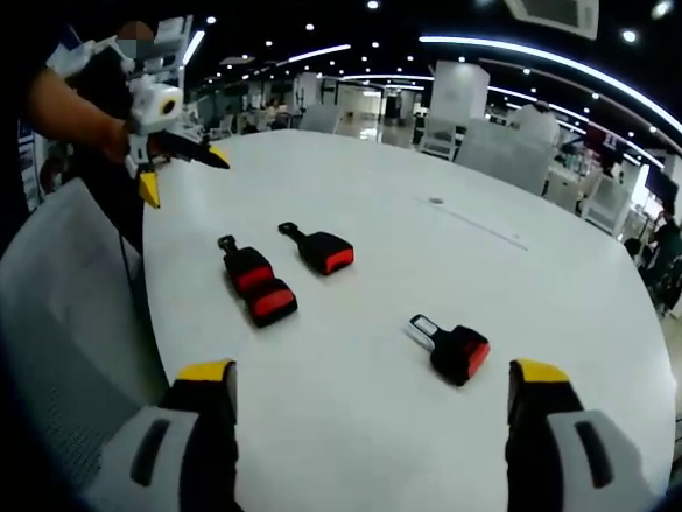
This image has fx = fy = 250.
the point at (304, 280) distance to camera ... 0.31 meters.
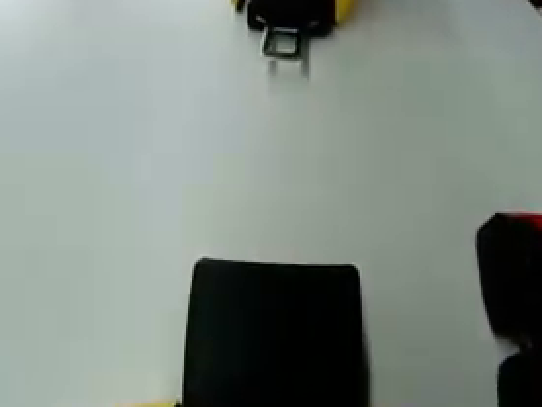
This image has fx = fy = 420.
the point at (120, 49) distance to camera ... 0.22 meters.
